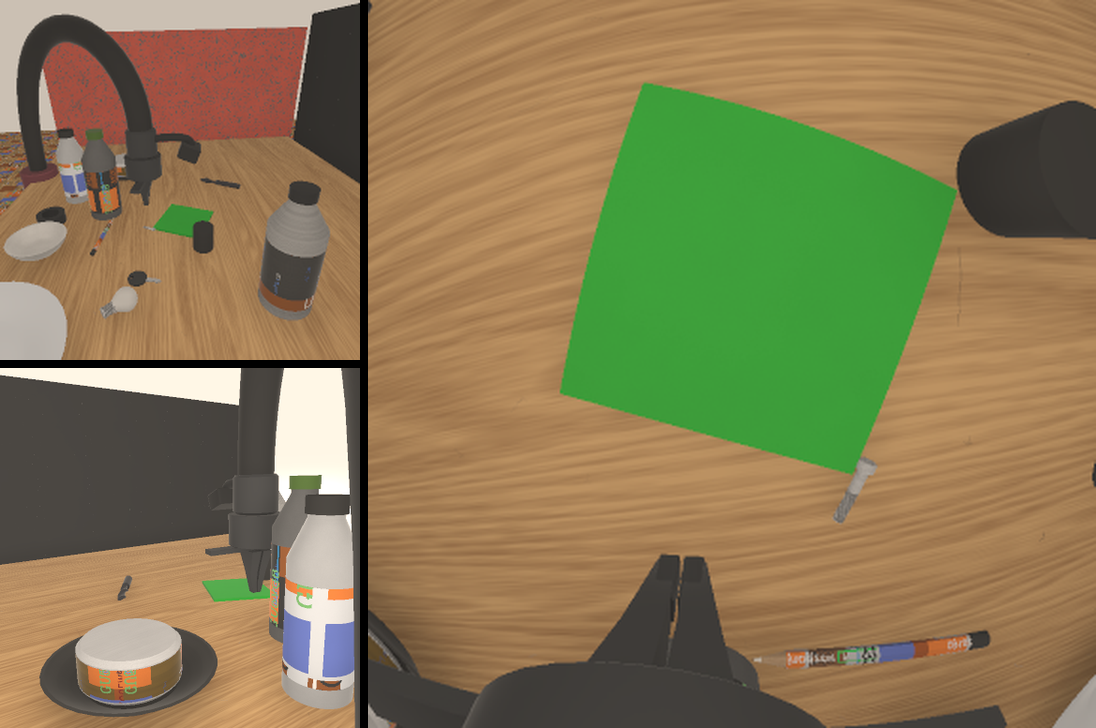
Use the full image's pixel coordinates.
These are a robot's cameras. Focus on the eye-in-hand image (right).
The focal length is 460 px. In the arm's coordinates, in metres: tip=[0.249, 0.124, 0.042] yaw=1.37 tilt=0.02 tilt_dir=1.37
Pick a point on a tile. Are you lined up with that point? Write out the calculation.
Tile: pixel (753, 278)
Where the gripper would land: (687, 522)
Error right in the image: about 0.016 m
Error up in the image: about 0.076 m
Image right, in the arm's axes = (cos(yaw), sin(yaw)) = (cos(1.37), sin(1.37)) = (0.199, 0.980)
Image up, in the arm's axes = (-sin(yaw), cos(yaw)) = (-0.980, 0.199)
Move = error right * image right + error up * image up = 0.016 * (0.199, 0.980) + 0.076 * (-0.980, 0.199) = (-0.071, 0.031) m
Target = tip + move = (0.249, 0.124) + (-0.071, 0.031) = (0.178, 0.155) m
Distance to move = sqrt((-0.071)^2 + 0.031^2) = 0.077 m
Lined up (within 0.02 m)? 0.077 >= 0.02, so no
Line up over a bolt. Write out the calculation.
Bolt: pixel (853, 487)
Where the gripper would land: (687, 522)
Error right in the image: about 0.050 m
Error up in the image: about 0.016 m
Image right, in the arm's axes = (cos(yaw), sin(yaw)) = (cos(1.37), sin(1.37)) = (0.199, 0.980)
Image up, in the arm's axes = (-sin(yaw), cos(yaw)) = (-0.980, 0.199)
Move = error right * image right + error up * image up = 0.050 * (0.199, 0.980) + 0.016 * (-0.980, 0.199) = (-0.006, 0.052) m
Target = tip + move = (0.249, 0.124) + (-0.006, 0.052) = (0.243, 0.176) m
Distance to move = sqrt((-0.006)^2 + 0.052^2) = 0.052 m
Lined up already (within 0.02 m)? 0.052 >= 0.02, so no
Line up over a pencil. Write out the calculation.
Pencil: pixel (876, 652)
Where the gripper would land: (687, 522)
Error right in the image: about 0.074 m
Error up in the image: about -0.058 m
Image right, in the arm's axes = (cos(yaw), sin(yaw)) = (cos(1.37), sin(1.37)) = (0.199, 0.980)
Image up, in the arm's axes = (-sin(yaw), cos(yaw)) = (-0.980, 0.199)
Move = error right * image right + error up * image up = 0.074 * (0.199, 0.980) + (-0.058) * (-0.980, 0.199) = (0.072, 0.061) m
Target = tip + move = (0.249, 0.124) + (0.072, 0.061) = (0.321, 0.185) m
Distance to move = sqrt(0.072^2 + 0.061^2) = 0.094 m
Lined up already (within 0.02 m)? 0.094 >= 0.02, so no
